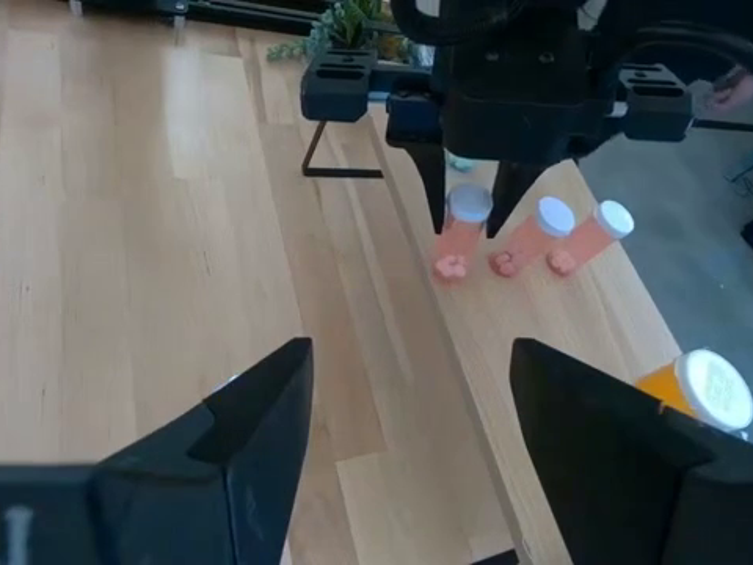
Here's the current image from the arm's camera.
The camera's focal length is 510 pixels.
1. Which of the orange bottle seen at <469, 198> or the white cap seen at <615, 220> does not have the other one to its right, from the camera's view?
the white cap
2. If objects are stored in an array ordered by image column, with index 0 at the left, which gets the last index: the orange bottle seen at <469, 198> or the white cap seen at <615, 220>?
the white cap
